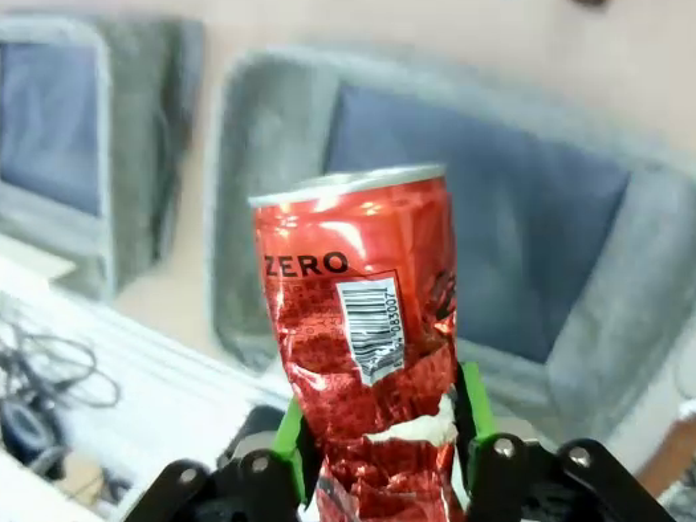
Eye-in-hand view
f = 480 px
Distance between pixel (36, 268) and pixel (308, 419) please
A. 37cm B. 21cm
A
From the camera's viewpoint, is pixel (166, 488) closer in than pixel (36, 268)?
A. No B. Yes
B
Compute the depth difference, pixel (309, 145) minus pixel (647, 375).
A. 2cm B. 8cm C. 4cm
B
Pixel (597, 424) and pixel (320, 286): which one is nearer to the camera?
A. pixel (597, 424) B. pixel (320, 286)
B
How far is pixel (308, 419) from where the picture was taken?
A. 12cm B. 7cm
A
